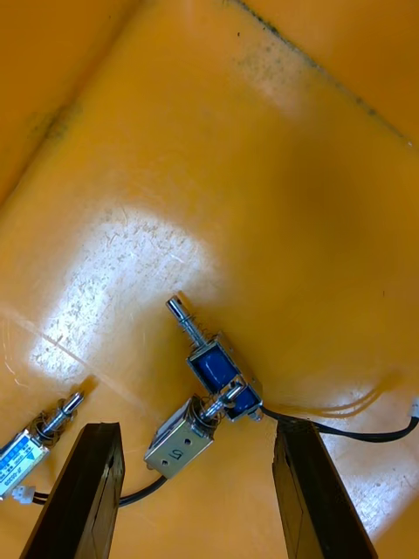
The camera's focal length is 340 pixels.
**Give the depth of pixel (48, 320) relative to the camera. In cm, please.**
14.3 centimeters

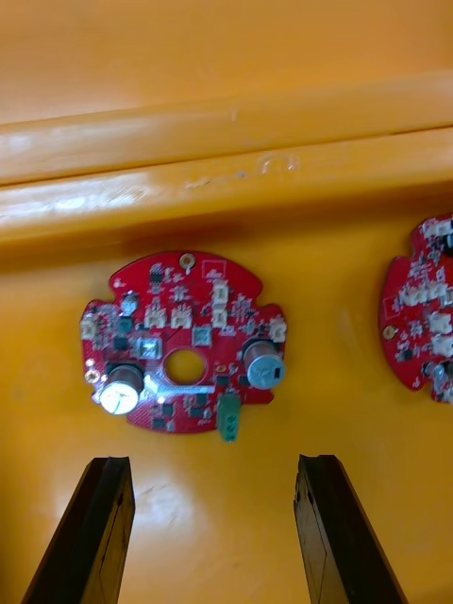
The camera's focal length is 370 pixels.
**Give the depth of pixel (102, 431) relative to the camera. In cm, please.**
18.2 centimeters

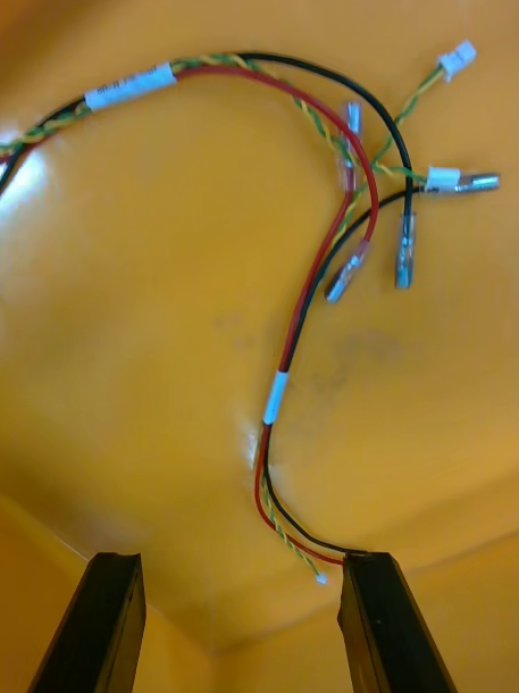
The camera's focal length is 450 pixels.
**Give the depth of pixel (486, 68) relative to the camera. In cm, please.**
12.1 centimeters

